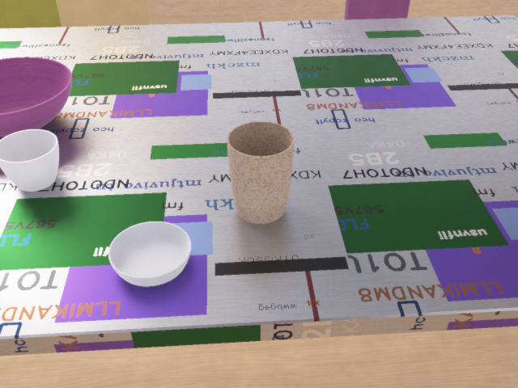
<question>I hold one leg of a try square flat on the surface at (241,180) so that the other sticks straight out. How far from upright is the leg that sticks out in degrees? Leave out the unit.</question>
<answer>87</answer>
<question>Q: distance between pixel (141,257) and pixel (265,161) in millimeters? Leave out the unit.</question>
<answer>174</answer>
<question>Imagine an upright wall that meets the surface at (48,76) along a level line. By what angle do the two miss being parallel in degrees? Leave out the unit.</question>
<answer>28</answer>
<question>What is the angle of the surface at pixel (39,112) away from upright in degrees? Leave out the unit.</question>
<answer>19</answer>
